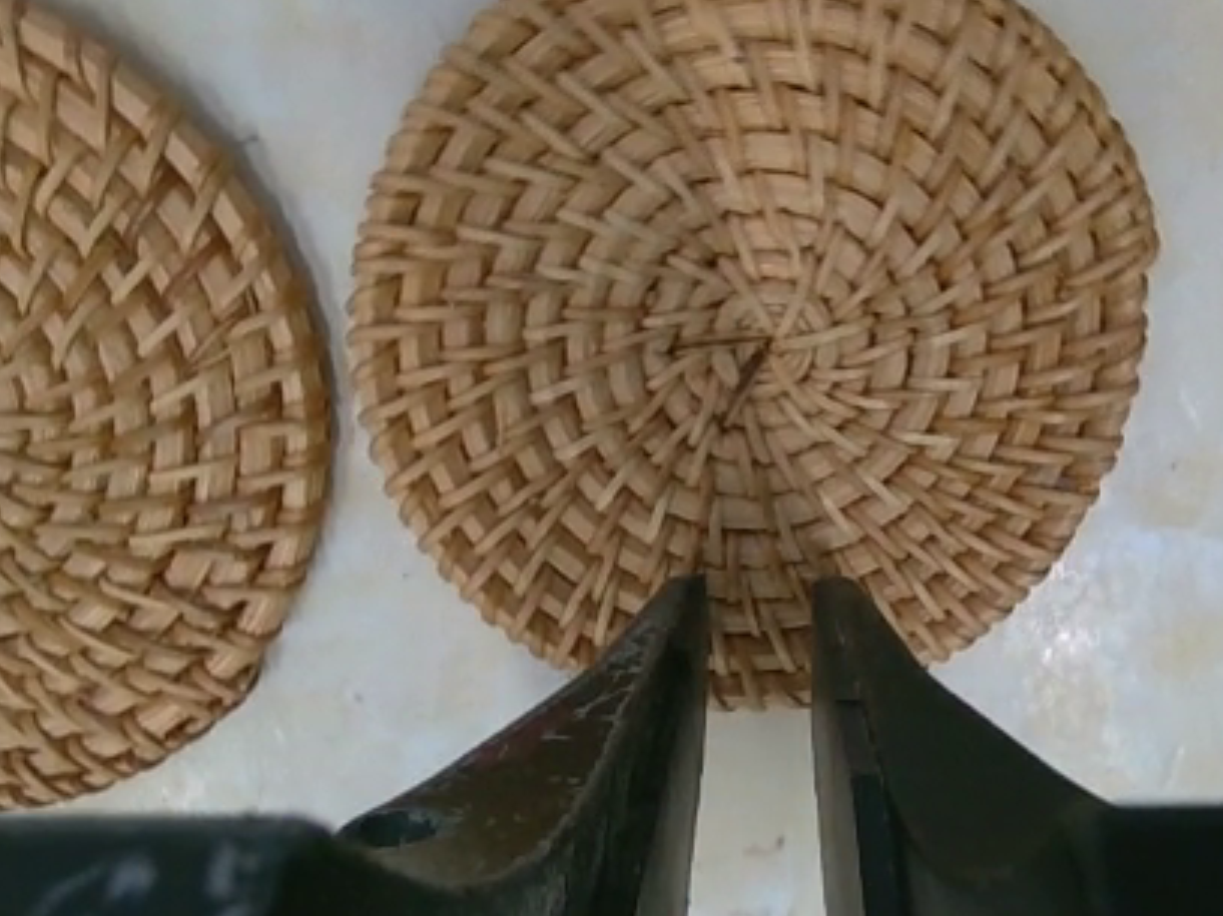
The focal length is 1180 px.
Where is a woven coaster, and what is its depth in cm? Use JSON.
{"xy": [76, 391], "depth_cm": 14.0}
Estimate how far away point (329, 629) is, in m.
0.154
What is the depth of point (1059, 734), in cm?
16.6
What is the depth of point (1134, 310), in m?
0.145
